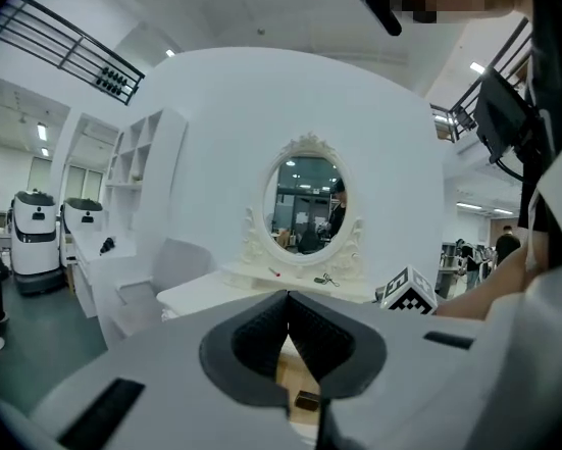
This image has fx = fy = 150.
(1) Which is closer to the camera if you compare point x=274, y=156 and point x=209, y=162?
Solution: point x=274, y=156
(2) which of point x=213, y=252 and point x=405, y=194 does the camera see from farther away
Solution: point x=213, y=252
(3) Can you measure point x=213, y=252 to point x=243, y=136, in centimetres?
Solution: 79.9 cm
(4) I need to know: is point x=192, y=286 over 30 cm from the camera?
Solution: yes
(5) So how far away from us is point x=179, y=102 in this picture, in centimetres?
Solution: 115.6 cm
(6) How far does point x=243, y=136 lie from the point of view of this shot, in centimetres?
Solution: 92.4 cm
